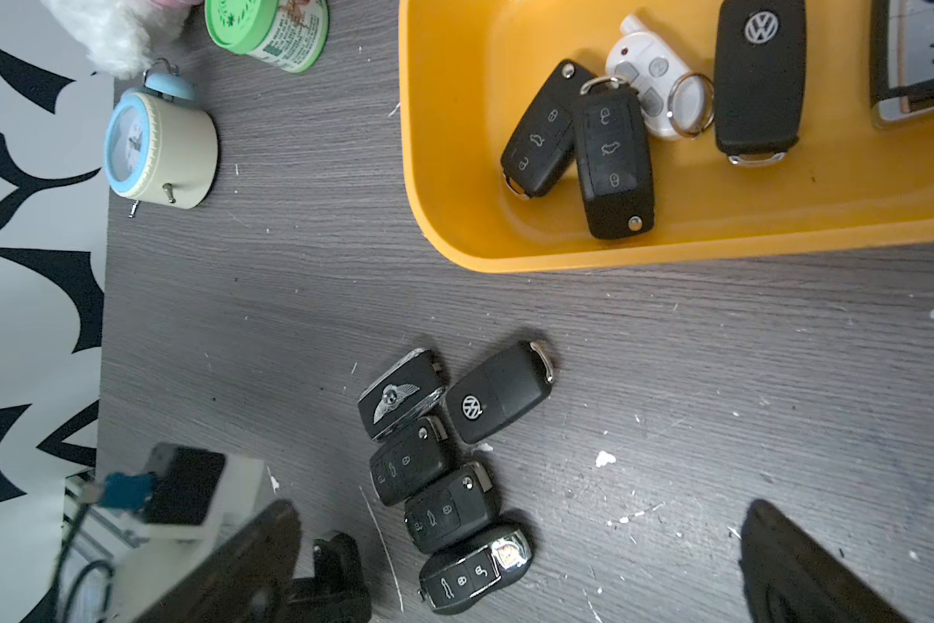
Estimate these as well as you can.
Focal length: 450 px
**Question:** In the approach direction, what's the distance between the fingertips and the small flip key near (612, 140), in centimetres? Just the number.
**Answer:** 14.2

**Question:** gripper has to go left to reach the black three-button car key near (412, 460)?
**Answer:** Yes.

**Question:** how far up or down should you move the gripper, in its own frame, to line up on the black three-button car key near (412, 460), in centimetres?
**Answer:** 13.4 down

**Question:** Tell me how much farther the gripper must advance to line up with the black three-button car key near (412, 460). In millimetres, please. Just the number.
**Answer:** 132

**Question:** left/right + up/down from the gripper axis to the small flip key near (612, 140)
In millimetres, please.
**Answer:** 34 right, 44 up

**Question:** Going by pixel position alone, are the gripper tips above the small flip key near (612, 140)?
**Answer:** No.

